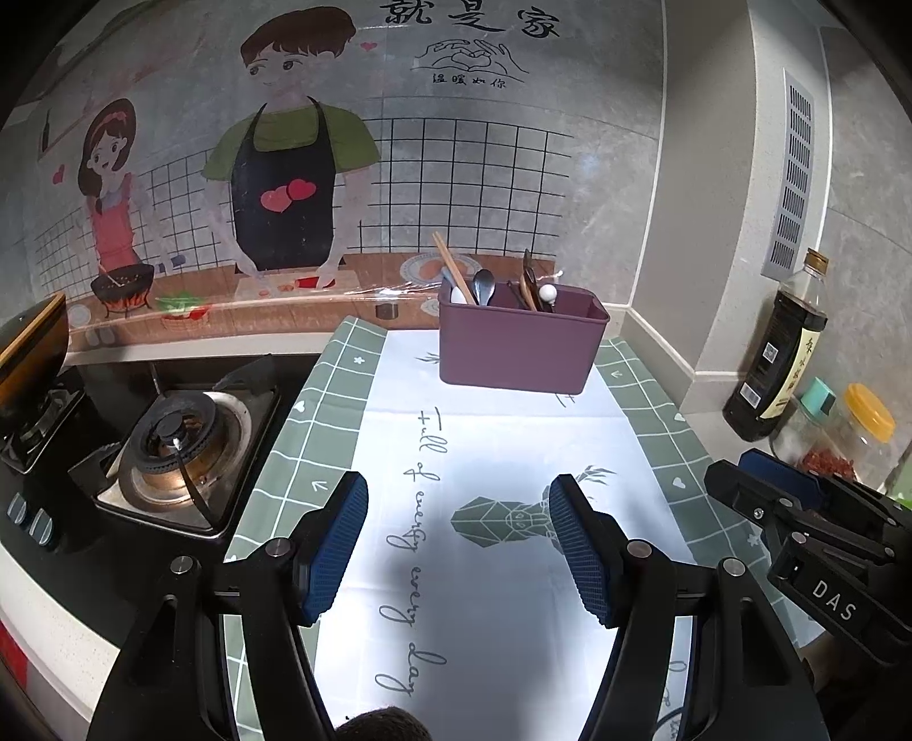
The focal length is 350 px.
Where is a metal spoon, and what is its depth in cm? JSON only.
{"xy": [483, 284], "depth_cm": 40.3}
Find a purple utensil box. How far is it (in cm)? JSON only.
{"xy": [495, 346], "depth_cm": 38.0}
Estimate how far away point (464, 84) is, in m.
0.32
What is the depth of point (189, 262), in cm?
41.9
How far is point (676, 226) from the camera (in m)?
0.38
